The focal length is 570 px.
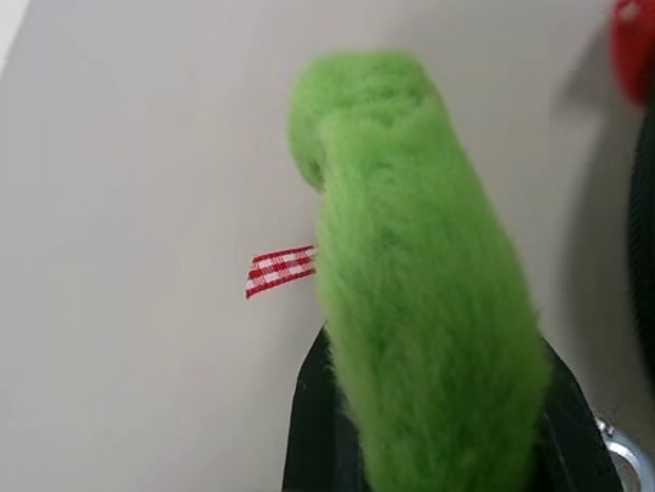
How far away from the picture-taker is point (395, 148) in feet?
0.223

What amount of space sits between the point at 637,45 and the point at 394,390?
0.105 metres

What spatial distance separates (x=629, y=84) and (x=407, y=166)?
0.086 metres

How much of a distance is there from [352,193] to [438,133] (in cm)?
1.4

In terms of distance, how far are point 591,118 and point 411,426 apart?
99 mm

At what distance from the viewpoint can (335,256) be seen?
0.065m

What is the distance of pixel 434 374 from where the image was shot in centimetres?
6.1

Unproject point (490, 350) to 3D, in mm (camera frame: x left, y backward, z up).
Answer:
(-18, -62, -12)

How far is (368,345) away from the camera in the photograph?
63 millimetres

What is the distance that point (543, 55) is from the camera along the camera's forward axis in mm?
136

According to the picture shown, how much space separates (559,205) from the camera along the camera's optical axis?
128mm

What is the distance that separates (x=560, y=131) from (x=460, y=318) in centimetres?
8.8

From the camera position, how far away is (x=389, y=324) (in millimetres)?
63

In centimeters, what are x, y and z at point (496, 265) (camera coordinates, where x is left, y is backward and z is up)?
(-2.0, -6.5, -0.2)

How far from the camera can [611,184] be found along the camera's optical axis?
0.123 metres

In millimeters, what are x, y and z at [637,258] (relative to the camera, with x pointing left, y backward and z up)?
(-66, -116, -3)

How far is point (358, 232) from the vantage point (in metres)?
0.065
